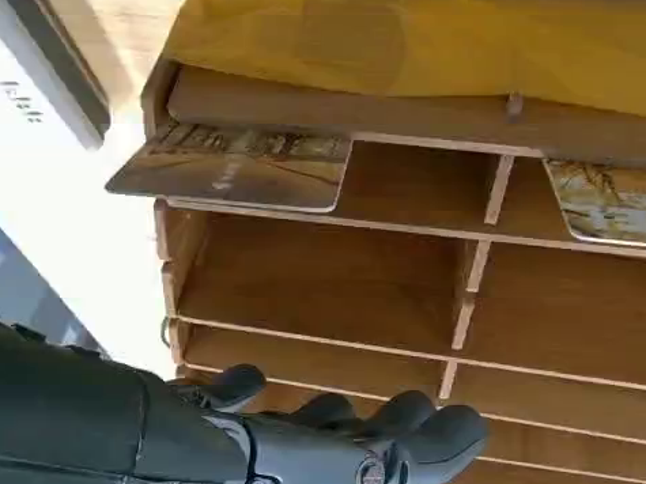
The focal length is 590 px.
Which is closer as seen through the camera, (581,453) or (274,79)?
(274,79)

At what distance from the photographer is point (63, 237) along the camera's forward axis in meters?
0.38

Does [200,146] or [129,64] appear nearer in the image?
[200,146]

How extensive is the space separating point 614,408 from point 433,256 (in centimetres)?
8.7

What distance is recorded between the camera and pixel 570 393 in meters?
0.22

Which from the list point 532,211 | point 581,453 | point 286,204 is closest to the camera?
point 286,204

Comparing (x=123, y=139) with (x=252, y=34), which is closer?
(x=252, y=34)

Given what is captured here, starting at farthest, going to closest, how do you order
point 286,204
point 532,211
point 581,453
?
point 581,453 → point 532,211 → point 286,204

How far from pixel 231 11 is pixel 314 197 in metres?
0.08

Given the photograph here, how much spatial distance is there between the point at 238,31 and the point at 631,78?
0.375ft

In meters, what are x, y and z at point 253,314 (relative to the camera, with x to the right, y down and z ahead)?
(-0.024, 0.026, 0.207)

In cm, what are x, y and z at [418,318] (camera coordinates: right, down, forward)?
(3.4, 2.7, 20.6)

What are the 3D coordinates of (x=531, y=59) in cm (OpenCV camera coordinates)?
(5.9, -5.2, 16.7)

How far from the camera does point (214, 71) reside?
17.3 cm

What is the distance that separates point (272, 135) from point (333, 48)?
0.114 ft

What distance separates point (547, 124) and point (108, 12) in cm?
16.7

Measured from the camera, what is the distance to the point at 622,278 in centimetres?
21.8

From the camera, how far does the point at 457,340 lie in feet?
0.64

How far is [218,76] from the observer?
0.17 meters

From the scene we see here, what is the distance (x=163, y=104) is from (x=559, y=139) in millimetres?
109

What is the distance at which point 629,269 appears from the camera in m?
0.22

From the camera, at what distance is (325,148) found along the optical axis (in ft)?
0.51

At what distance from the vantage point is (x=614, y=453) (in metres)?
0.23
